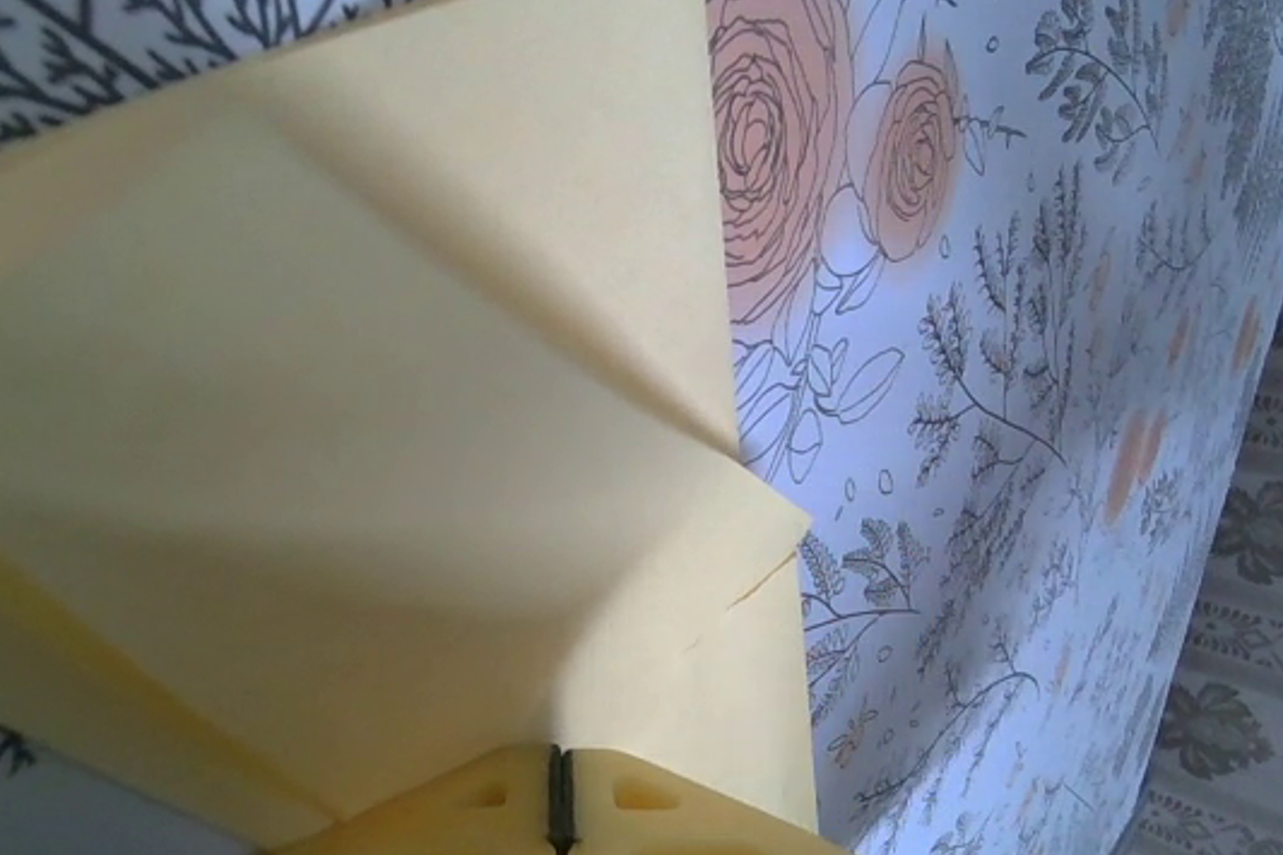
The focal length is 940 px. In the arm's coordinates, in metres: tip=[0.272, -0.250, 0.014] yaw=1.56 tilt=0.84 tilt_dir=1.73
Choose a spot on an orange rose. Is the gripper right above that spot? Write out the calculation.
Orange rose: pixel (797, 102)
Where the gripper would land: (543, 786)
Offset right in the image: about 0.042 m
Offset up in the image: about 0.065 m
Image right, in the arm's axes = (cos(yaw), sin(yaw)) = (cos(1.56), sin(1.56)) = (0.011, 1.000)
Image up, in the arm's axes = (-sin(yaw), cos(yaw)) = (-1.000, 0.011)
Move = offset right * image right + offset up * image up = 0.042 * (0.011, 1.000) + 0.065 * (-1.000, 0.011) = (-0.065, 0.043) m
Goal = tip + move = (0.272, -0.250) + (-0.065, 0.043) = (0.207, -0.207) m
Distance to move = sqrt((-0.065)^2 + 0.043^2) = 0.078 m
Lined up (within 0.02 m)? 0.078 >= 0.02, so no
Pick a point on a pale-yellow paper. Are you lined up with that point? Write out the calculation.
Pale-yellow paper: pixel (316, 427)
Where the gripper would land: (543, 786)
Offset right in the image: about -0.022 m
Offset up in the image: about 0.044 m
Image right, in the arm's axes = (cos(yaw), sin(yaw)) = (cos(1.56), sin(1.56)) = (0.011, 1.000)
Image up, in the arm's axes = (-sin(yaw), cos(yaw)) = (-1.000, 0.011)
Move = offset right * image right + offset up * image up = -0.022 * (0.011, 1.000) + 0.044 * (-1.000, 0.011) = (-0.044, -0.022) m
Goal = tip + move = (0.272, -0.250) + (-0.044, -0.022) = (0.228, -0.272) m
Distance to move = sqrt((-0.044)^2 + (-0.022)^2) = 0.049 m
Lined up (within 0.02 m)? 0.049 >= 0.02, so no
